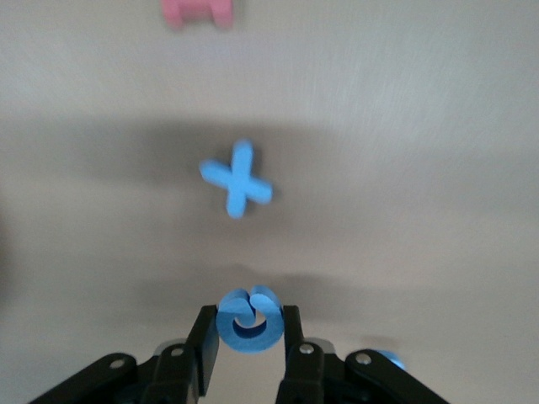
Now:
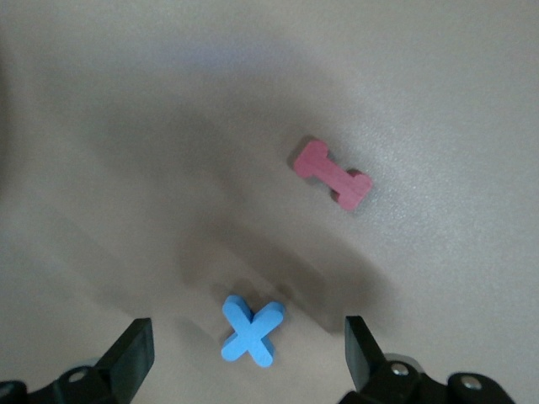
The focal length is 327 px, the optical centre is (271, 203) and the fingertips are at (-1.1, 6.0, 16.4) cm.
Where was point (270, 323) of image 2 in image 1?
[245, 159]
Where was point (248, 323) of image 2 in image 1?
[230, 174]
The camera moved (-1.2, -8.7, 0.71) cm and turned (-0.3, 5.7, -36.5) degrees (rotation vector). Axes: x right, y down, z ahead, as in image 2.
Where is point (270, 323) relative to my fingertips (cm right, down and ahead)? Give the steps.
In image 1: (245, 159)
Lens distortion: small
Corrected for the turn = (245, 159) rotated by (0.3, -5.7, 36.5) degrees = (246, 140)
Shift in y = 140 - 323 = -183 px
Pixels from centre = 140 - 203 = -63 px
Depth = (focal length * move down - pixels from centre * move ahead) / shift = (327 * (-8.7) - (-63) * 0.71) / (-183) = (-2844.9 - (-44.73)) / (-183) = -2800.17 / (-183) = 15.3 cm
Right of the camera = (x - centre x) * depth / focal length = (270 - 271) * 15.3 / 327 = 0.0 cm
Down from the camera = (y - centre y) * depth / focal length = (323 - 203) * 15.3 / 327 = 5.6 cm
From the fingertips = (right, down, depth) - fingertips = (0.0, 5.6, 15.3) - (-1.1, 6.0, 16.4) = (1.1, -0.4, -1.1) cm
Would the fingertips close on that exact spot? yes
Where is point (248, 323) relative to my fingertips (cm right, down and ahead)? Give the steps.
In image 1: (230, 174)
Lens distortion: small
Corrected for the turn = (230, 174) rotated by (0.3, -5.7, 36.5) degrees = (225, 143)
Shift in y = 143 - 323 = -180 px
Pixels from centre = 143 - 203 = -60 px
Depth = (focal length * move down - pixels from centre * move ahead) / shift = (327 * (-8.7) - (-60) * 0.71) / (-180) = (-2844.9 - (-42.6)) / (-180) = -2802.3 / (-180) = 15.6 cm
Right of the camera = (x - centre x) * depth / focal length = (248 - 271) * 15.6 / 327 = -1.1 cm
Down from the camera = (y - centre y) * depth / focal length = (323 - 203) * 15.6 / 327 = 5.7 cm
From the fingertips = (right, down, depth) - fingertips = (-1.1, 5.7, 15.6) - (-1.1, 6.0, 16.4) = (0.0, -0.3, -0.8) cm
Would the fingertips close on that exact spot? yes
